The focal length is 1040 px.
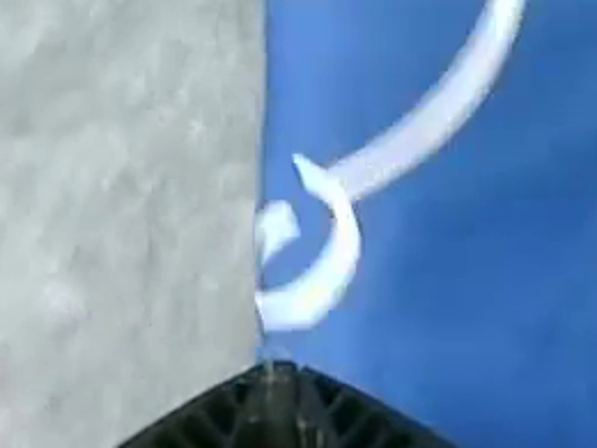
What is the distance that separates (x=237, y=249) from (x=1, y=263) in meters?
0.041

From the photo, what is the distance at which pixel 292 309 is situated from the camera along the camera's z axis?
170mm

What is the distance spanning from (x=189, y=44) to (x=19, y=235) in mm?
45

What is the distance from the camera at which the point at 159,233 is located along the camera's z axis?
18.5 cm

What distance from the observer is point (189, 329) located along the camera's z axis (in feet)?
0.617

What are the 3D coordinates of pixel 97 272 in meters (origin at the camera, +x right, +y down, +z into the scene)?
(-0.035, 0.008, 0.186)

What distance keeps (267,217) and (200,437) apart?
0.063 meters

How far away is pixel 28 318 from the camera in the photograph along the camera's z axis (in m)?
0.187

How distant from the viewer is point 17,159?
182 mm

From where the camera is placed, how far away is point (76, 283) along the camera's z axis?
18.6cm

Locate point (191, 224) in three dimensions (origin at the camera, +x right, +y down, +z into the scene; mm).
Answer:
(-19, 0, 185)

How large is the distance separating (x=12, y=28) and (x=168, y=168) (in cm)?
3.5

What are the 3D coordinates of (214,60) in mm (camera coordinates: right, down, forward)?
(-14, -28, 179)

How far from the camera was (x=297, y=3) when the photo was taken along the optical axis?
17.6cm

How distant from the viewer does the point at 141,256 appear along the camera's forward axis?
0.609ft

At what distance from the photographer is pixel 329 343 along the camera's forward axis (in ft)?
0.552
